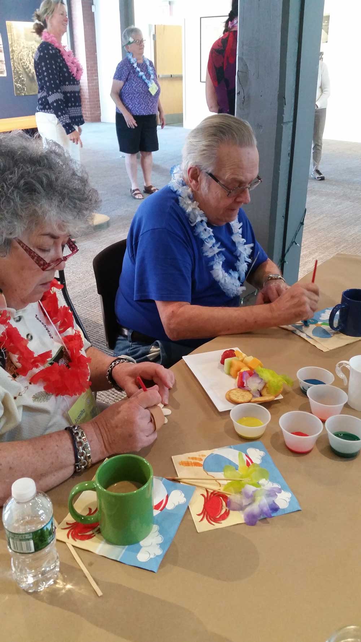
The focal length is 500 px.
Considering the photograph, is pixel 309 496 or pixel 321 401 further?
pixel 321 401

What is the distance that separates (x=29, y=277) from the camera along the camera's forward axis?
1062 millimetres

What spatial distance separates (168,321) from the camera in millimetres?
1551

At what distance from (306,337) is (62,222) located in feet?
2.65

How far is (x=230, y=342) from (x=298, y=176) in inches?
58.4

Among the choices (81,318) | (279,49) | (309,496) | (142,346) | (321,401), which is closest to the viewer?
(309,496)

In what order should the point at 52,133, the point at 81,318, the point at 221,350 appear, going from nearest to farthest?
the point at 221,350 < the point at 81,318 < the point at 52,133

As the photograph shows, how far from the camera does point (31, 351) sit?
109 cm

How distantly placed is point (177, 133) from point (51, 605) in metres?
10.5

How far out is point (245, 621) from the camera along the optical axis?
2.30ft

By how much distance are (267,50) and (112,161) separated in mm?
6016

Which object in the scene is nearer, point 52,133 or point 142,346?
point 142,346

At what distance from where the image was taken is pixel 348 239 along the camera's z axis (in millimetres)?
4648

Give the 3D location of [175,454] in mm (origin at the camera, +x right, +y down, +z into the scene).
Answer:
(-10, 275, 1027)

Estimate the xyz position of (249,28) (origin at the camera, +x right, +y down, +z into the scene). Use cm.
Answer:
(31, -132, 224)

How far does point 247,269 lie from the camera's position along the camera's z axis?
6.35 ft

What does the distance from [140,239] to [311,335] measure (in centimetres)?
62

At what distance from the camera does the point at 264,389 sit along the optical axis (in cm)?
120

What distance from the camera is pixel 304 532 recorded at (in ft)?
2.76

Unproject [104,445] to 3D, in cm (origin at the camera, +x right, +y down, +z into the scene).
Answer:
(-15, 25, 101)

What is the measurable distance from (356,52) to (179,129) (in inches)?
152

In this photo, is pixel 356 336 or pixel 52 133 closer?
pixel 356 336

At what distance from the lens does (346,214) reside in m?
5.32
